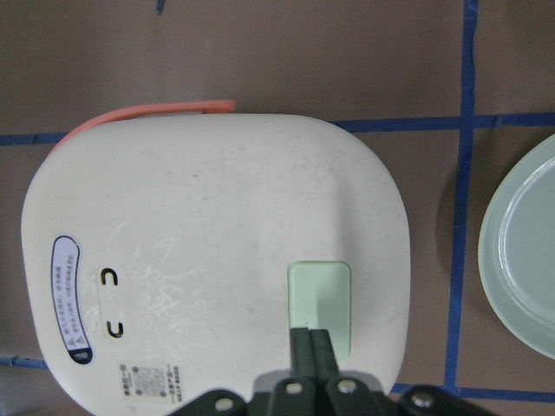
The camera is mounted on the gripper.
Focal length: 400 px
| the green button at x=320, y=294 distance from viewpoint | 16.6 cm. |
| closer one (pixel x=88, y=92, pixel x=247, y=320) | Pixel x=247, y=320. |
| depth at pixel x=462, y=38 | 29.8 cm. |
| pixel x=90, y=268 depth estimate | 17.9 cm. |
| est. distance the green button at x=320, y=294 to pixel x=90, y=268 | 10.2 cm. |
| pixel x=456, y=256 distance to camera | 33.2 cm. |
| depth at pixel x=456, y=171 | 31.8 cm. |
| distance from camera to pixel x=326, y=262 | 16.4 cm. |
